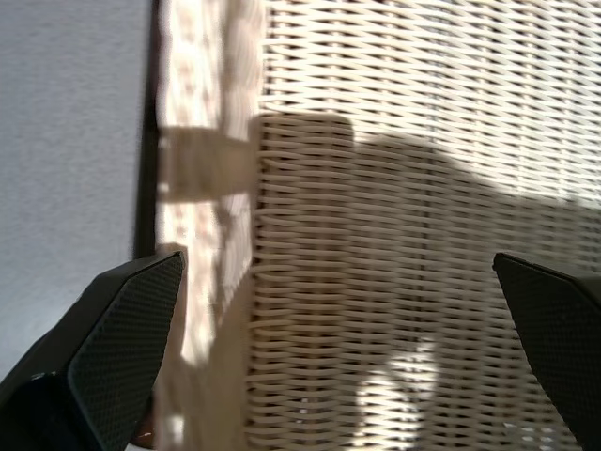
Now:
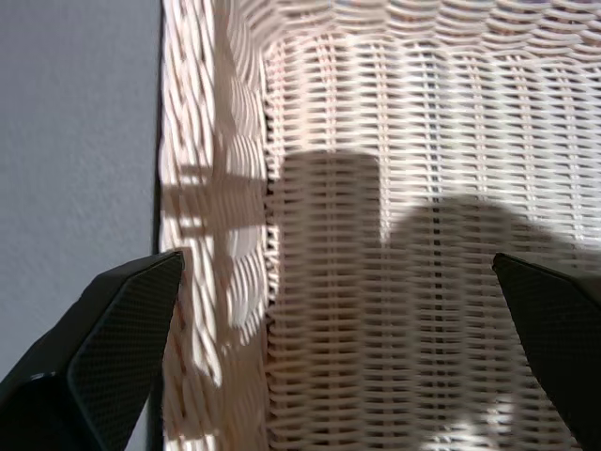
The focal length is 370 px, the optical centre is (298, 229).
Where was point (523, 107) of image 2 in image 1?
[531, 32]
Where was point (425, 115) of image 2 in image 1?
[434, 28]
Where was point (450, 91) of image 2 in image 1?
[461, 6]
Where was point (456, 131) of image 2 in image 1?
[463, 49]
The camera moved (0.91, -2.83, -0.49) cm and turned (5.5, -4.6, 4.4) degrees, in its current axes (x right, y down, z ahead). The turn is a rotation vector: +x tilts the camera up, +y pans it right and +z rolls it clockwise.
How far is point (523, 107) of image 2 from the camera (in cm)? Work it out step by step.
Match in image 1: (531, 32)
Lens distortion: small
With the camera's turn undone = (531, 32) rotated by (-5.5, 4.6, -4.4) degrees = (547, 48)
Disparity in y = 48 - 107 = -59 px
Pixels from centre = 48 - 229 = -181 px
Depth = (focal length * move down - pixels from centre * move ahead) / disparity = (370 * (-2.83) - (-181) * (-0.49)) / (-59) = (-1047.1 - 88.69) / (-59) = -1135.79 / (-59) = 19.3 cm
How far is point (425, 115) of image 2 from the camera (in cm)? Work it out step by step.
Match in image 1: (434, 28)
Lens distortion: small
With the camera's turn undone = (434, 28) rotated by (-5.5, 4.6, -4.4) degrees = (447, 56)
Disparity in y = 56 - 115 = -59 px
Pixels from centre = 56 - 229 = -173 px
Depth = (focal length * move down - pixels from centre * move ahead) / disparity = (370 * (-2.83) - (-173) * (-0.49)) / (-59) = (-1047.1 - 84.77) / (-59) = -1131.87 / (-59) = 19.2 cm
